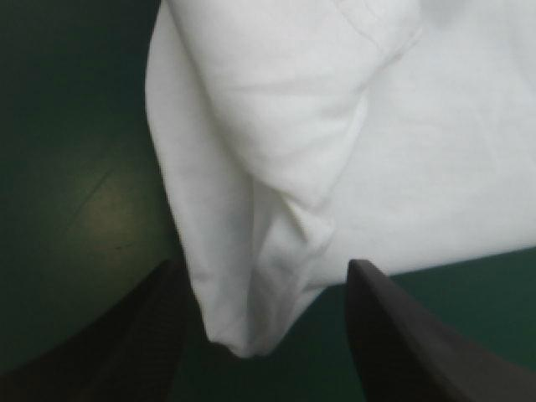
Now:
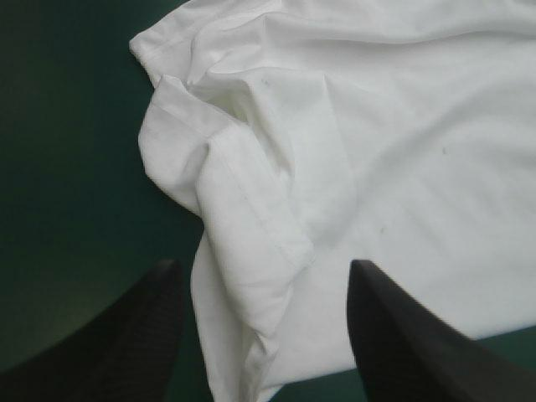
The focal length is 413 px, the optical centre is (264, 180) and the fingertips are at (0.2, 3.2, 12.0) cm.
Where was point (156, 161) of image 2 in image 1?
out of view
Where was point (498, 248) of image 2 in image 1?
out of view
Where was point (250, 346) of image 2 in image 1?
[271, 224]
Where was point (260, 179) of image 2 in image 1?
out of view
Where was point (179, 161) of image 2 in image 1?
out of view
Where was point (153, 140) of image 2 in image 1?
out of view
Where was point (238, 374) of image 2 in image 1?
[246, 276]
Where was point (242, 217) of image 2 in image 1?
out of view
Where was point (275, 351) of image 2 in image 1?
[327, 237]
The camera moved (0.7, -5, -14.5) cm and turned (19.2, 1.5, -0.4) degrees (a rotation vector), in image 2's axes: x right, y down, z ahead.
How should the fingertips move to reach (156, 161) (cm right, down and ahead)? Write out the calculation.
In image 1: out of view, so can't triangulate
Depth by eye: about 29.2 cm
Right of the camera = (x - centre x) * depth / focal length = (156 - 264) * 29.2 / 413 = -7.6 cm
Down from the camera = (y - centre y) * depth / focal length = (161 - 180) * 29.2 / 413 = -1.3 cm
From the fingertips = (right, down, depth) - fingertips = (-7.6, -1.3, 29.2) - (0.2, 3.2, 12.0) = (-7.8, -4.5, 17.2) cm
Between the fingers? no
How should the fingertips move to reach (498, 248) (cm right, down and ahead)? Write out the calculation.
In image 1: out of view, so can't triangulate
Depth by eye: about 29.6 cm
Right of the camera: about 16.6 cm
Down from the camera: about 4.8 cm
From the fingertips = (right, down, depth) - fingertips = (16.6, 4.8, 29.6) - (0.2, 3.2, 12.0) = (16.4, 1.6, 17.6) cm
Between the fingers? no
